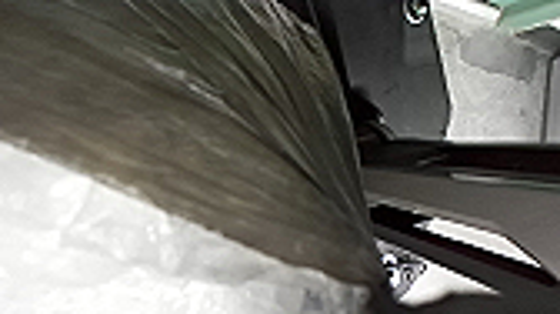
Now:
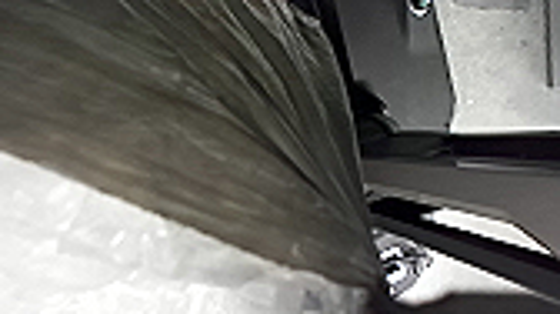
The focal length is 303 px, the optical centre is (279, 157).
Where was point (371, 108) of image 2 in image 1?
[368, 115]
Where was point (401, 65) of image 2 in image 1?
[398, 73]
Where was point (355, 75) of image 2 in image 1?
[351, 81]
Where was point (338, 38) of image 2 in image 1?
[335, 44]
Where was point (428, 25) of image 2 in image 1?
[424, 34]
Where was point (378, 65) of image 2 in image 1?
[375, 73]
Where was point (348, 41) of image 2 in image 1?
[345, 51]
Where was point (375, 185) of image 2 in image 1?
[372, 200]
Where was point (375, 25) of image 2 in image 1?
[371, 34]
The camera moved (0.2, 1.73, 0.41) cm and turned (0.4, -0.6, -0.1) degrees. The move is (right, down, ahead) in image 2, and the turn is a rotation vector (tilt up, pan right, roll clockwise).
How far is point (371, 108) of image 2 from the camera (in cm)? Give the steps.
In image 1: (368, 115)
Lens distortion: small
Corrected for the turn = (368, 115) rotated by (-0.4, 0.6, 0.1) degrees = (371, 117)
Shift in y = 117 − 108 = 9 px, too small to triangulate
Estimated depth ≈ 49.8 cm
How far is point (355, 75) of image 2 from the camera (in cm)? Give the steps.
In image 1: (351, 81)
Lens distortion: small
Corrected for the turn = (351, 81) rotated by (-0.4, 0.6, 0.1) degrees = (354, 83)
Shift in y = 83 − 75 = 8 px, too small to triangulate
Estimated depth ≈ 48.9 cm
